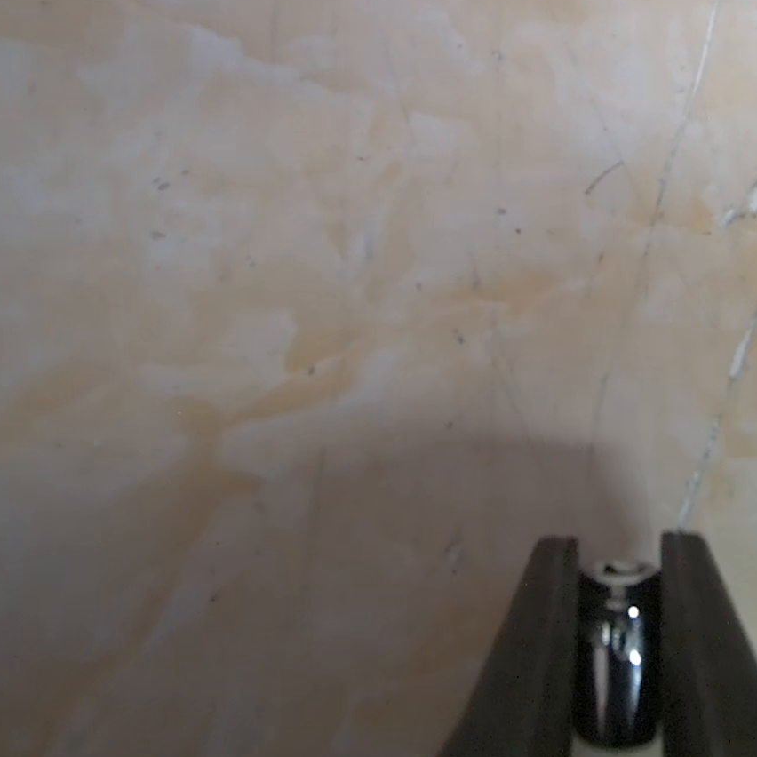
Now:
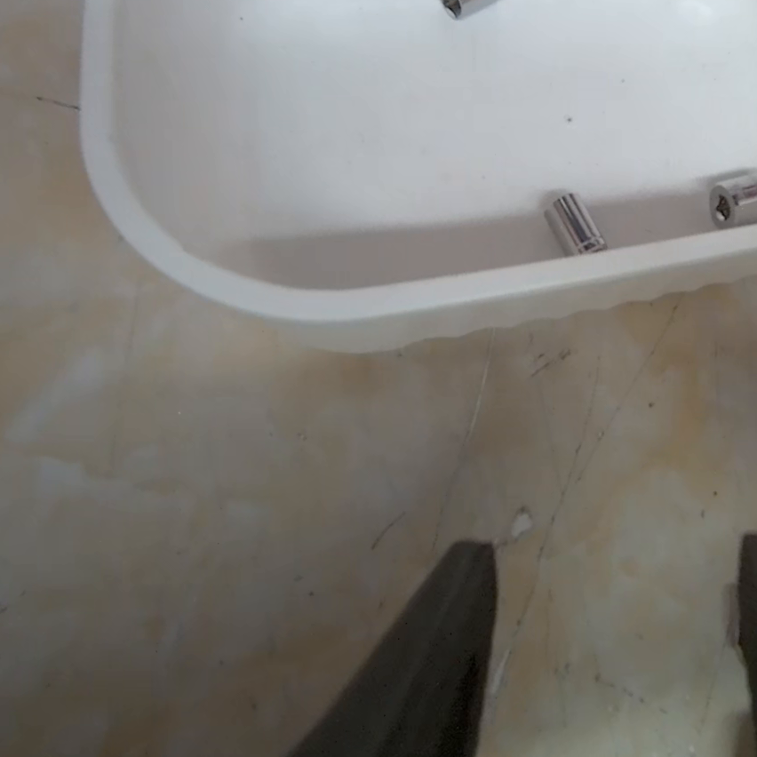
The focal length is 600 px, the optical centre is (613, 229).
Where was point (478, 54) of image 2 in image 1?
out of view
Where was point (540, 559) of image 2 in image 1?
out of view
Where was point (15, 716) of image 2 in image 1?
[191, 300]
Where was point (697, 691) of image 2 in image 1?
out of view
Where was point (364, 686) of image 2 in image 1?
on the gripper
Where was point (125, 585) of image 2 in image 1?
[302, 184]
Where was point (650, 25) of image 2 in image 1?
out of view
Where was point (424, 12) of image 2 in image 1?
out of view
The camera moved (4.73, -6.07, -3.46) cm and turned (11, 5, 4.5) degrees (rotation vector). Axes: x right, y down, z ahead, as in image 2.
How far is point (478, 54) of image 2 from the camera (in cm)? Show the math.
Same point in image 1: out of view, so can't triangulate
Depth: about 23.0 cm
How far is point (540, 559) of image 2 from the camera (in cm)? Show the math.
Same point in image 1: out of view, so can't triangulate
Depth: about 16.7 cm
